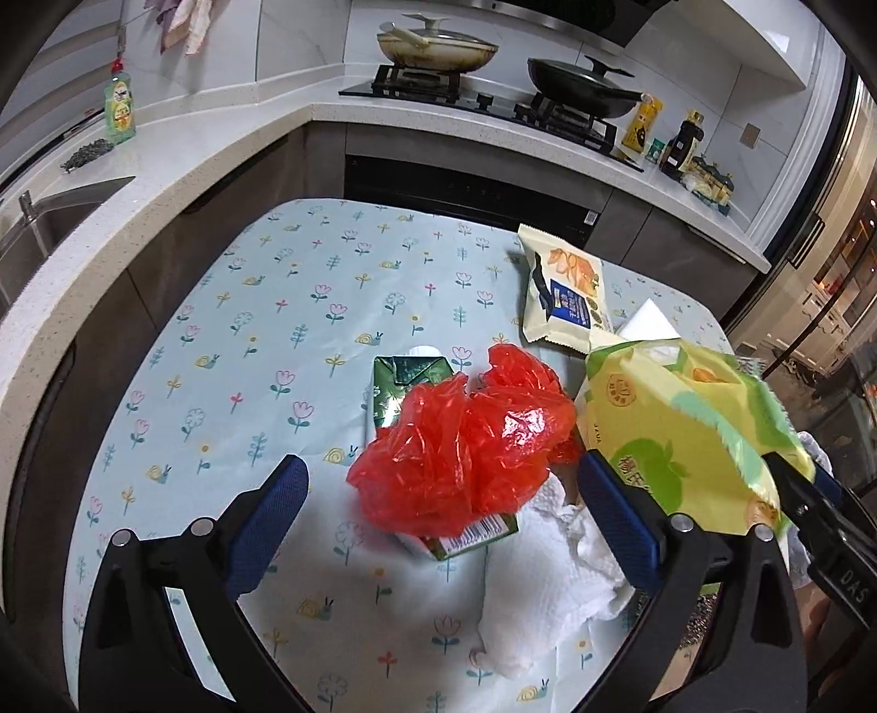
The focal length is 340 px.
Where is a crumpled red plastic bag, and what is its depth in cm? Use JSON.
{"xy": [466, 445], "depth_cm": 11.5}
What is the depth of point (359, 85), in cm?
64.2
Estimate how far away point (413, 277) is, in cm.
31.5
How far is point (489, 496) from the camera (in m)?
0.12
